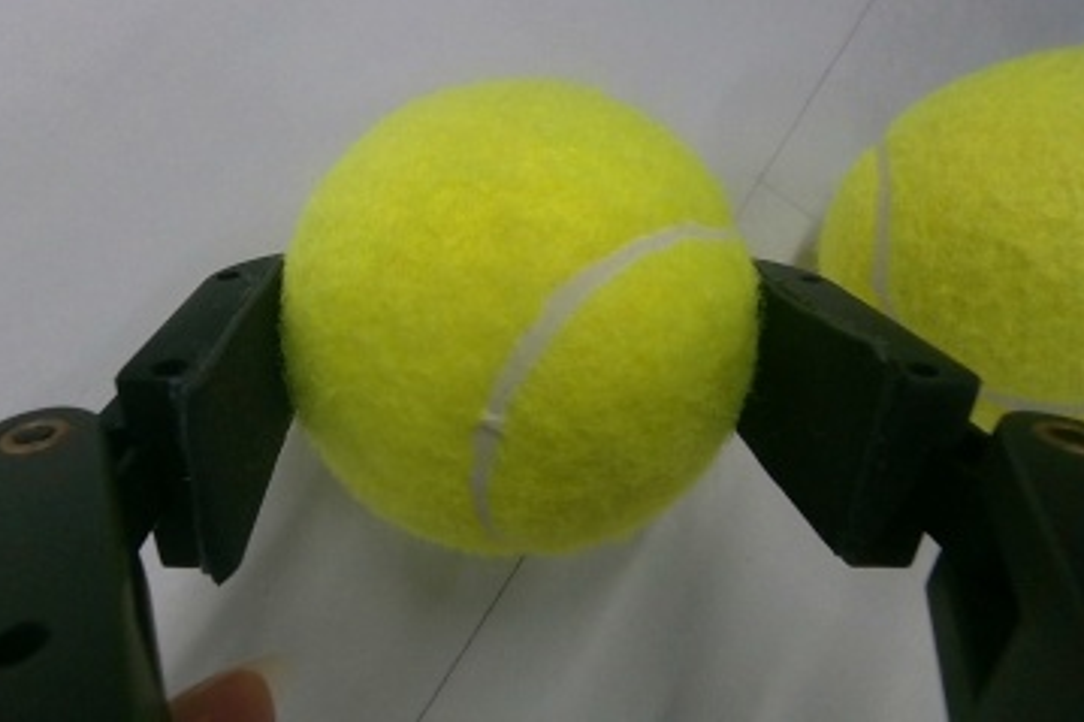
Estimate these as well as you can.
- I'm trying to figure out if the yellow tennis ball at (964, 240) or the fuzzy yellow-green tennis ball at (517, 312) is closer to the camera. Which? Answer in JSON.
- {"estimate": "fuzzy yellow-green tennis ball"}
